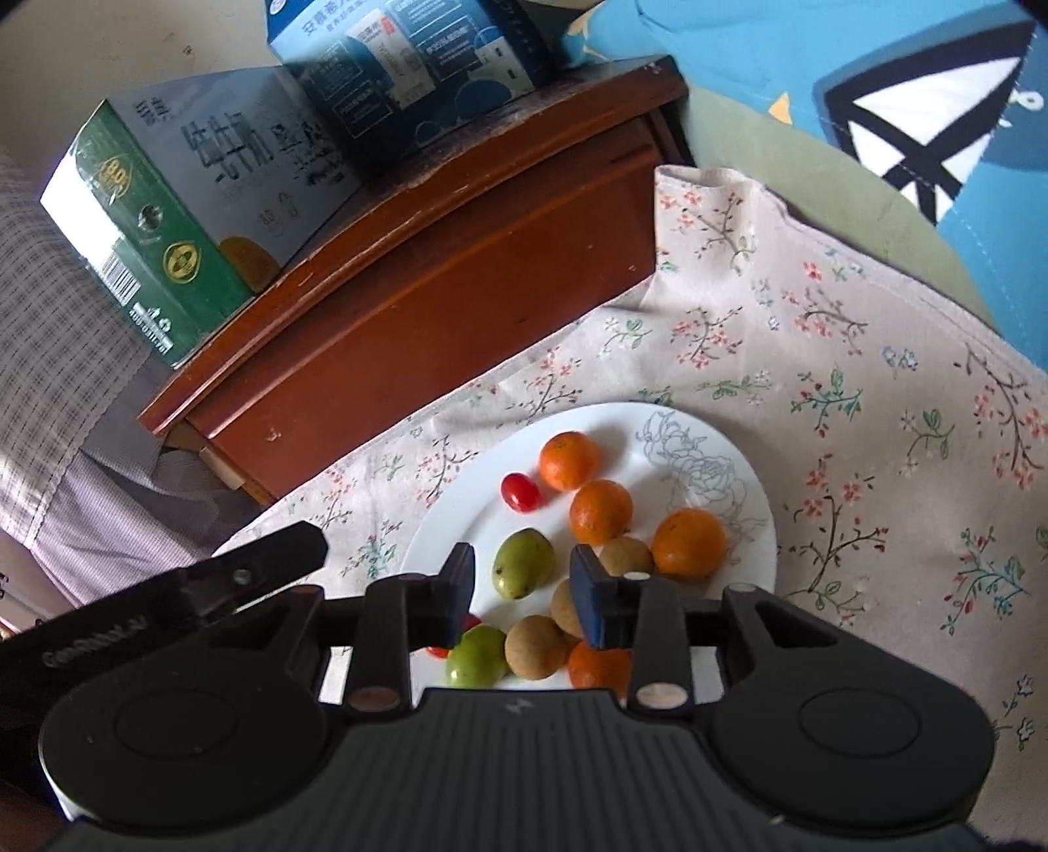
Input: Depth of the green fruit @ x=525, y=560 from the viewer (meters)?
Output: 0.233 m
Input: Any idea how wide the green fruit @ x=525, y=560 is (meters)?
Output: 0.035 m
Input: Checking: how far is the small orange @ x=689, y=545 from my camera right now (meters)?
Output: 0.191 m
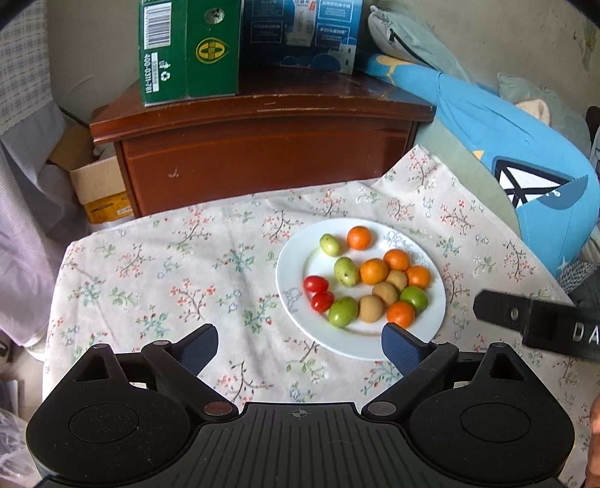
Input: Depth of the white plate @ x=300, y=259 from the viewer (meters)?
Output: 0.333 m
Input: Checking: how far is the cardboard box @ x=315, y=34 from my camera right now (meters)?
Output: 0.421 m
